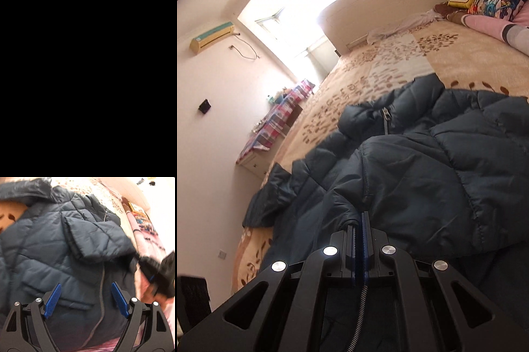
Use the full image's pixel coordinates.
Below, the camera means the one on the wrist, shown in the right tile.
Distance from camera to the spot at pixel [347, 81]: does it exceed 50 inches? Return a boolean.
False

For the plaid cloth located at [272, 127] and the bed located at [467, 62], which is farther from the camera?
The plaid cloth is more distant.

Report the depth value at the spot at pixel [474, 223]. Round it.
Its depth is about 5 inches.

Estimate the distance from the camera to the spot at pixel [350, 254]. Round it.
Approximately 3 inches.

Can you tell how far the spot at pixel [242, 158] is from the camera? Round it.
54 inches.

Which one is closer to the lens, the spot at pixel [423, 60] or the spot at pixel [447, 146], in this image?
The spot at pixel [447, 146] is closer.

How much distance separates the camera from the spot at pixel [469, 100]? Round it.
Depth: 8 inches.

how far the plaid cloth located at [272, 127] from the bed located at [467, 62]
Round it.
I'd say 60 inches.

